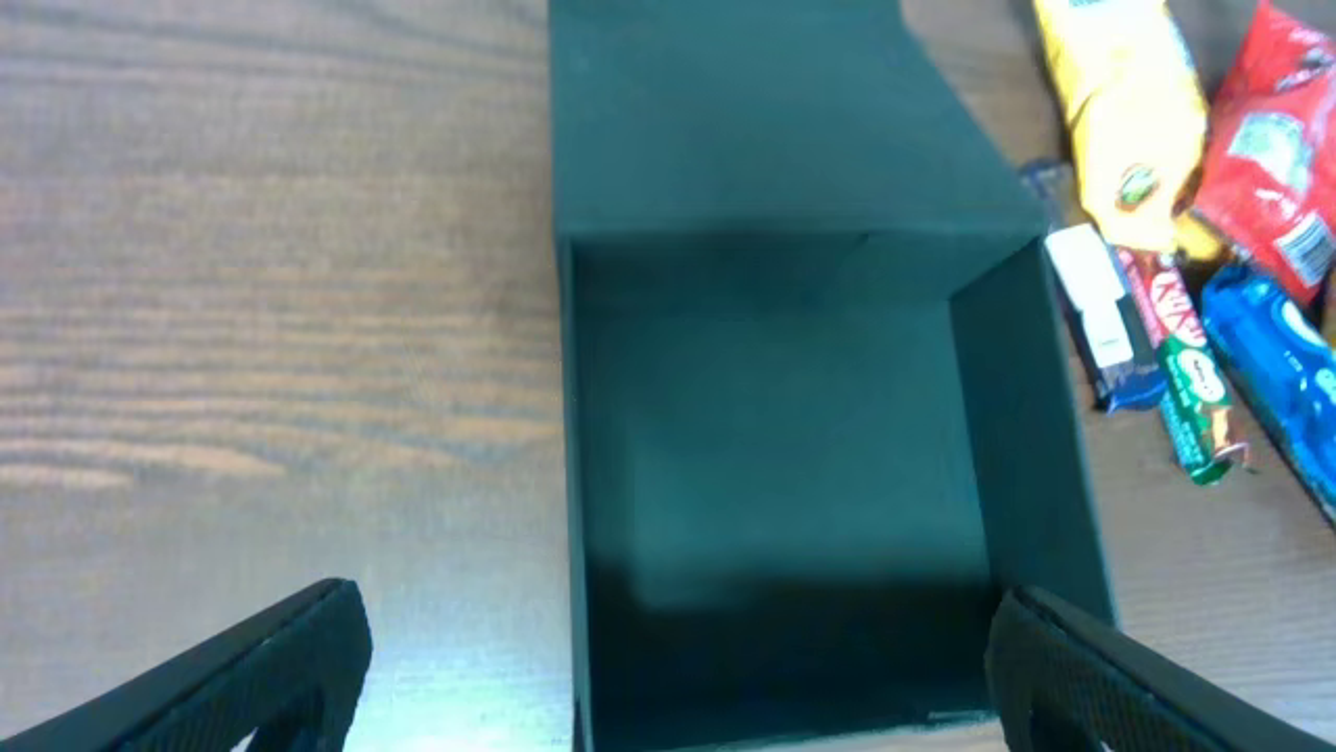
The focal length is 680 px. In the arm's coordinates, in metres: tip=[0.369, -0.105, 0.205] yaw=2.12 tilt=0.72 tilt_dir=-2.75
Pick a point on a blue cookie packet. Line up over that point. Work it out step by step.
Blue cookie packet: at (1278, 358)
Where the gripper would land: (600, 572)
Offset right in the image ≈ 0.326 m
Offset up in the image ≈ 0.103 m
Image right, in the arm's axes = (cos(yaw), sin(yaw)) = (cos(2.12), sin(2.12)) = (-0.522, 0.853)
Image up, in the arm's axes = (-sin(yaw), cos(yaw)) = (-0.853, -0.522)
Move = offset right · image right + offset up · image up = 0.326 · (-0.522, 0.853) + 0.103 · (-0.853, -0.522) = (-0.258, 0.224) m
Goal = tip + move = (0.369, -0.105) + (-0.258, 0.224) = (0.111, 0.119) m
Length of the move = √((-0.258)² + 0.224²) = 0.342 m
Lined up before the move (within 0.02 m)? 0.342 ≥ 0.02, so no
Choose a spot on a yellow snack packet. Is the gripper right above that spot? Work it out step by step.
Yellow snack packet: at (1119, 61)
Where the gripper would land: (600, 572)
Offset right in the image ≈ 0.258 m
Offset up in the image ≈ 0.258 m
Image right, in the arm's axes = (cos(yaw), sin(yaw)) = (cos(2.12), sin(2.12)) = (-0.522, 0.853)
Image up, in the arm's axes = (-sin(yaw), cos(yaw)) = (-0.853, -0.522)
Move = offset right · image right + offset up · image up = 0.258 · (-0.522, 0.853) + 0.258 · (-0.853, -0.522) = (-0.355, 0.085) m
Goal = tip + move = (0.369, -0.105) + (-0.355, 0.085) = (0.014, -0.020) m
Length of the move = √((-0.355)² + 0.085²) = 0.365 m
Lined up (within 0.02 m)? 0.365 ≥ 0.02, so no
